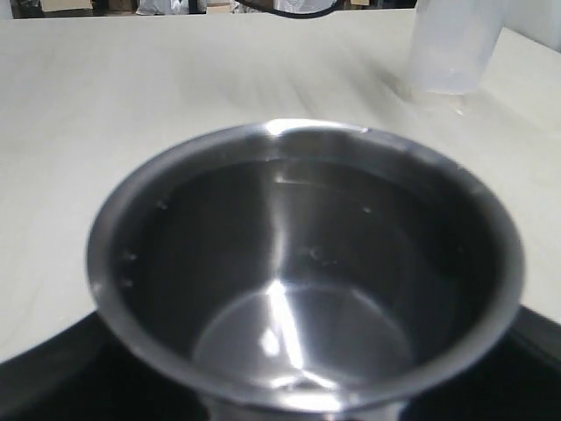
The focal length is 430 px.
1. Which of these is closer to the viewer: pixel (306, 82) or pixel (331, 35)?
pixel (306, 82)
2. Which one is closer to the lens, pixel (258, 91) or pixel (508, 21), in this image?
pixel (258, 91)
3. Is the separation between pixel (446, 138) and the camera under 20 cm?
nope
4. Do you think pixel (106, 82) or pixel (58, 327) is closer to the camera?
pixel (58, 327)
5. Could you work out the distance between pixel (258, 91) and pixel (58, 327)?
about 27.4 cm
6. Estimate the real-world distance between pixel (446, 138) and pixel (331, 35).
about 27.0 cm
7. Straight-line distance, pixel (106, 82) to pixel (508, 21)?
about 53.6 cm
